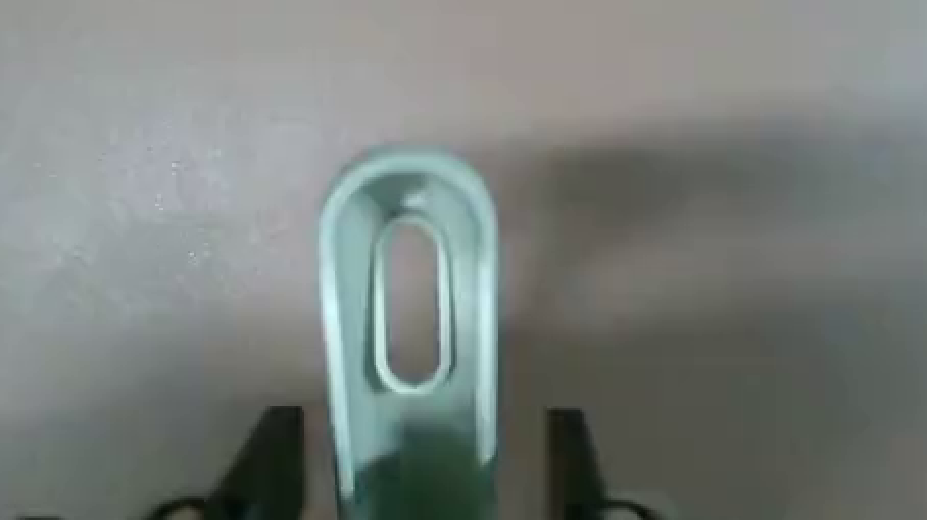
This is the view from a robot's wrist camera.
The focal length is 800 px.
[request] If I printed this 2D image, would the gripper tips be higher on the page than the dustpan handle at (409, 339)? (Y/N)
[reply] N
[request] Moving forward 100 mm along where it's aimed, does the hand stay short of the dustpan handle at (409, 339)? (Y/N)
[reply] N
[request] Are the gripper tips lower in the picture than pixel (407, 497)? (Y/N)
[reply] N
